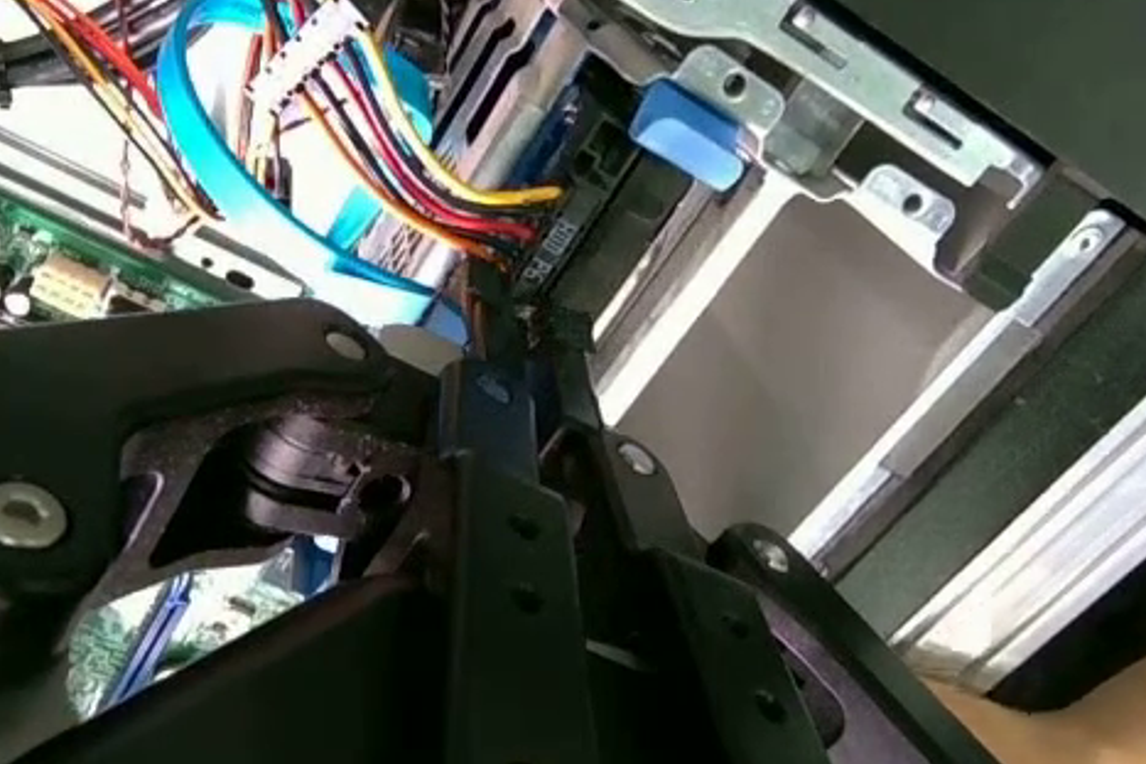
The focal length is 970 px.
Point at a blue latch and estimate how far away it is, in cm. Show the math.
Pixel: (688, 131)
Edge pixels: (639, 102), (745, 168)
Apparent size = √((745 − 639)² + (168 − 102)²) = 125 px
Real size ≈ 1.9 cm
Distance from the camera = focal length × real size / apparent size = 970 × 1.9 / 125 = 14.7 cm
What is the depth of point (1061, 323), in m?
0.149
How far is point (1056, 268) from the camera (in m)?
0.146
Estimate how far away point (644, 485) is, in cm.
12.2
